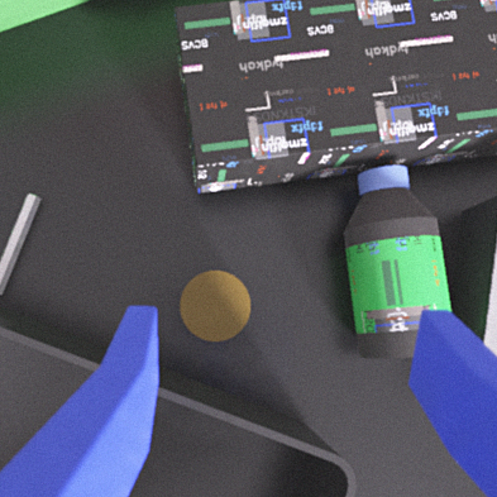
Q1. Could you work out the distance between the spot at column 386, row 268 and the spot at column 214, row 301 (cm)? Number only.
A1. 10.2

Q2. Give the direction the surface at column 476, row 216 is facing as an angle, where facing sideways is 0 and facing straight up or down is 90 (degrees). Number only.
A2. 0

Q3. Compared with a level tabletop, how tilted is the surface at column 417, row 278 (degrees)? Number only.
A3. 4

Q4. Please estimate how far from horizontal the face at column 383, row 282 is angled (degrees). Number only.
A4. 36

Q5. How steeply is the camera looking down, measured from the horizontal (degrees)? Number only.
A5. 80

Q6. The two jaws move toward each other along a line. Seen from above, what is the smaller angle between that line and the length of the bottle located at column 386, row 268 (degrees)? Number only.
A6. 84

